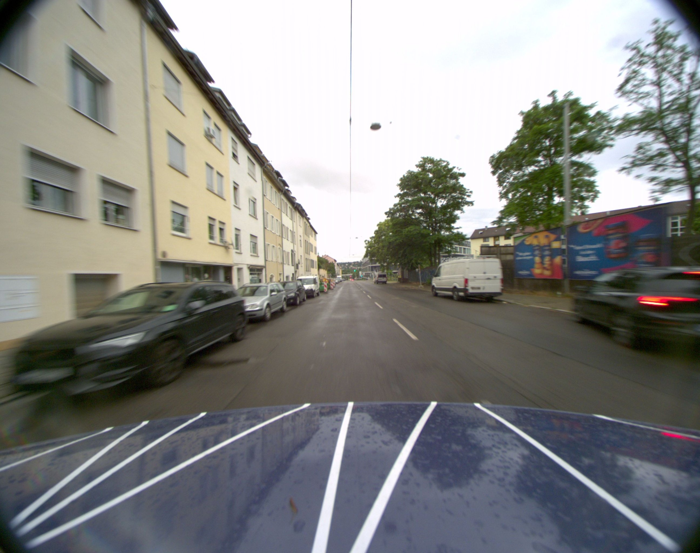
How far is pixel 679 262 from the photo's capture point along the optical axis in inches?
307

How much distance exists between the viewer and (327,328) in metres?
8.16

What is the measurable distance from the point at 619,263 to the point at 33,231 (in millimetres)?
18456

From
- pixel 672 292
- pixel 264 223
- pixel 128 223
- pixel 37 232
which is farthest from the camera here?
pixel 264 223

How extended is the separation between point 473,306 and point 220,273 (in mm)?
14757

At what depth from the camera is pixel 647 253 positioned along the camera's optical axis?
338 inches

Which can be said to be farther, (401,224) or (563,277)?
(401,224)

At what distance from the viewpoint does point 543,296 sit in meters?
13.4

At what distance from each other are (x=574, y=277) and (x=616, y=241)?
2306 millimetres

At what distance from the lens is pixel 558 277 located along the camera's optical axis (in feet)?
40.2

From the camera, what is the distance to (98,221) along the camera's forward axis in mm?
7527

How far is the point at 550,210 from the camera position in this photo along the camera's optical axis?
18.6 m

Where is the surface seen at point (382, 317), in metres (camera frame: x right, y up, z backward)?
(1.37, -1.68, -10.80)

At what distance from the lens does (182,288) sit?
11441 millimetres

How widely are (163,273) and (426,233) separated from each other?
2424 centimetres

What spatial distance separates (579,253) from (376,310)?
31.6 ft

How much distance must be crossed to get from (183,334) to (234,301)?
7.76ft

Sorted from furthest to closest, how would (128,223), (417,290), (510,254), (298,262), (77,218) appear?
(298,262), (417,290), (510,254), (128,223), (77,218)

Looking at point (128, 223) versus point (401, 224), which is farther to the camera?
point (401, 224)

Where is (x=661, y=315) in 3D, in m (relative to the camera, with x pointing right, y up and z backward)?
(4.87, -0.57, -3.86)

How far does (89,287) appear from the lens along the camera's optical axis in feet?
25.1

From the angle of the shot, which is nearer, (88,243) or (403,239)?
(88,243)

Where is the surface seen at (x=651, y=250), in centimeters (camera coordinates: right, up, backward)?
(1034, 98, -846)
